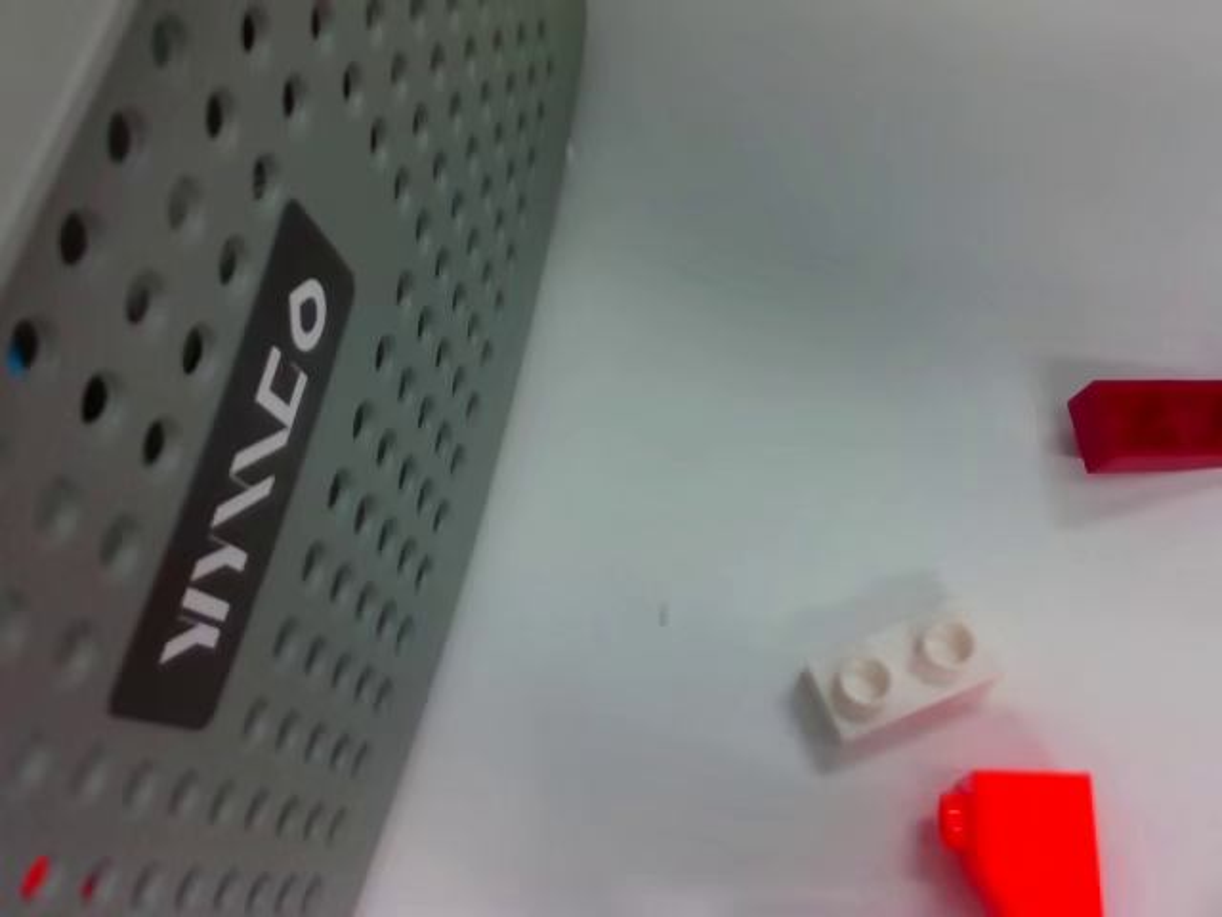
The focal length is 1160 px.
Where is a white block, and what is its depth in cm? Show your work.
Position in the image: (894, 671)
Opposite edges: (821, 707), (980, 638)
Size in pixels = √((980 - 821)² + (707 - 638)²) = 173 px
Actual size ≈ 3.0 cm
Distance = focal length · actual size / size in pixels = 1160 · 3.0 / 173 = 20.1 cm
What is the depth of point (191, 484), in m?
0.119
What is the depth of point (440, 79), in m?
0.167
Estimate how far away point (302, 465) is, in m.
0.142
